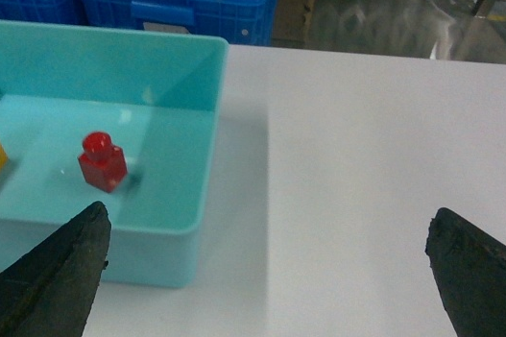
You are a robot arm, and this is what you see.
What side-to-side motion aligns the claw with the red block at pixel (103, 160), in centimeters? Something like 13.0 centimeters left.
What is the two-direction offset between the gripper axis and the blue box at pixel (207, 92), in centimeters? The gripper should go 4.1 centimeters left and 11.6 centimeters down.
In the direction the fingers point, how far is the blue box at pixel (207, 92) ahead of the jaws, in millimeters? Something like 336 millimeters.
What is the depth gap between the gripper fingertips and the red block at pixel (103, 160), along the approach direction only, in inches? Roughly 8.5 inches.
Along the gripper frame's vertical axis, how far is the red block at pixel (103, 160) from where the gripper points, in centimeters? Go 13.1 centimeters down.
